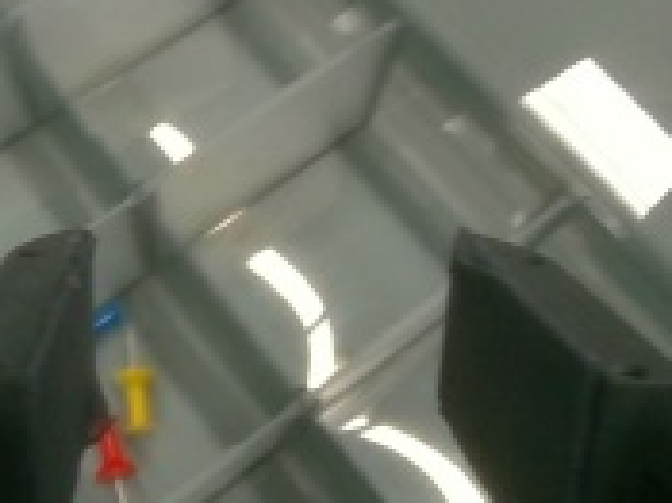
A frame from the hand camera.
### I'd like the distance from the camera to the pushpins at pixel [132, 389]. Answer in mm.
172 millimeters

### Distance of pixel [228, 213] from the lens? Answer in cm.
18.9 centimeters

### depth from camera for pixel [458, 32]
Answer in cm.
22.2 centimeters

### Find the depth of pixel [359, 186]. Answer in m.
0.201 meters

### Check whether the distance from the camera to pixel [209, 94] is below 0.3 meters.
yes

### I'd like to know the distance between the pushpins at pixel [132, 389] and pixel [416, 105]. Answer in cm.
9.6 centimeters

